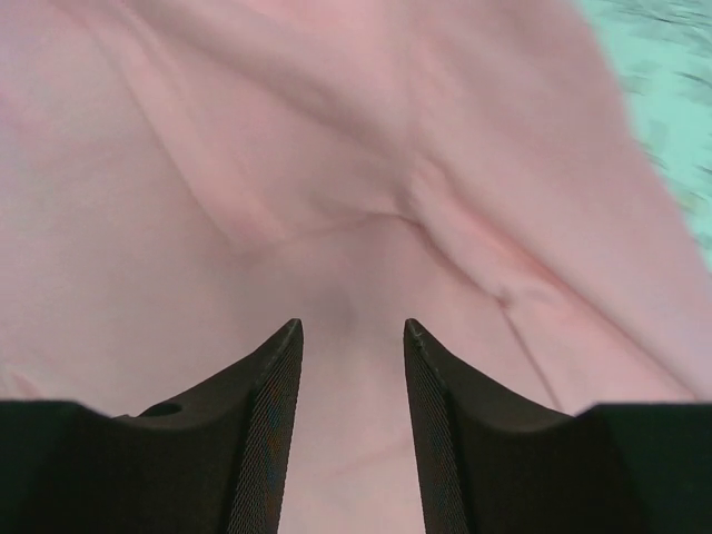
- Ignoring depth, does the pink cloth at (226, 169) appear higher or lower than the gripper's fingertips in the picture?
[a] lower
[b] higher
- b
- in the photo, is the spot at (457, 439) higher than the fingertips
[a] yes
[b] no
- b
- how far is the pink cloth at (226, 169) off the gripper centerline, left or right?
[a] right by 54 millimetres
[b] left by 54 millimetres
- b
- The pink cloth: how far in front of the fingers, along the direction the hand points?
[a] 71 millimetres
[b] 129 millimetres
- a
